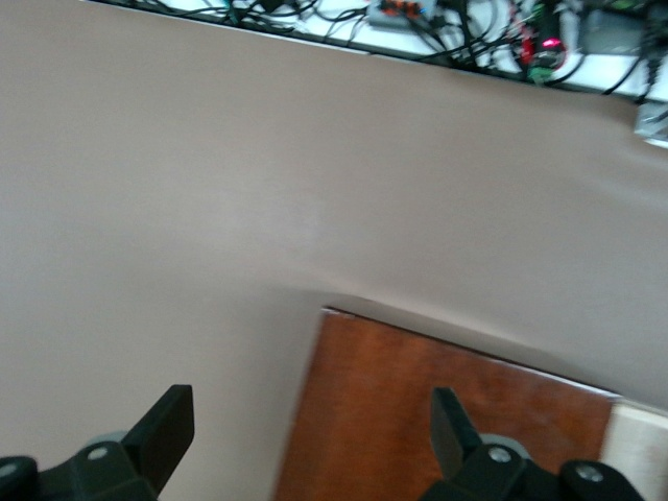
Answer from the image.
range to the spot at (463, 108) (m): 0.573
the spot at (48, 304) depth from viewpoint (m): 0.667
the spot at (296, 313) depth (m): 0.596
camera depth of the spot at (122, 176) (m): 0.657
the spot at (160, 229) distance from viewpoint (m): 0.641
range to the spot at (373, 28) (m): 0.600
